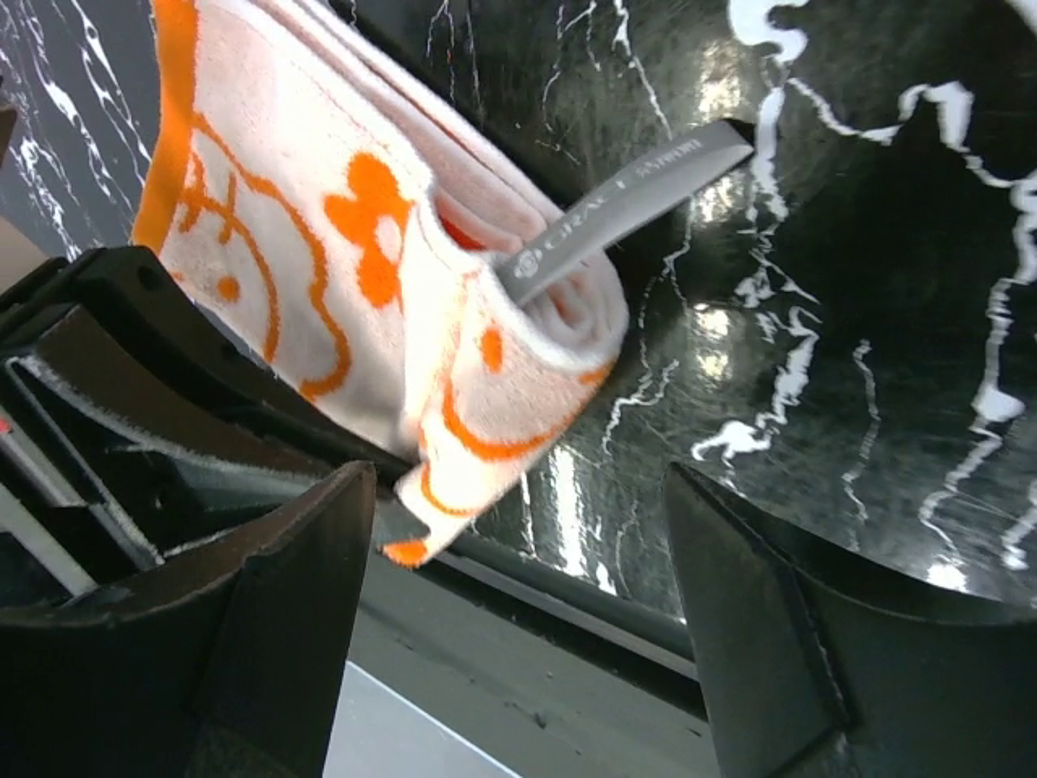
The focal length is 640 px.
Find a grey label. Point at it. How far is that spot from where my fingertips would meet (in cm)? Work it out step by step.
Where the fingertips would meet: at (517, 478), depth ≈ 14.9 cm
Grey label: at (626, 203), depth ≈ 13.3 cm
Ahead = object depth - fingertip depth = 13.3 - 14.9 = -1.6 cm
Right of the fingertips ≈ 2.3 cm
Down from the fingertips ≈ -6.0 cm
Straight-line distance = √(ahead² + right² + down²) = √((-1.6)² + 2.3² + (-6.0)²) = 6.6 cm
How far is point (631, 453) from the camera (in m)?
0.192
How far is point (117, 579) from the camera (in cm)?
18.7
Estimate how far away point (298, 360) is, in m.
0.252
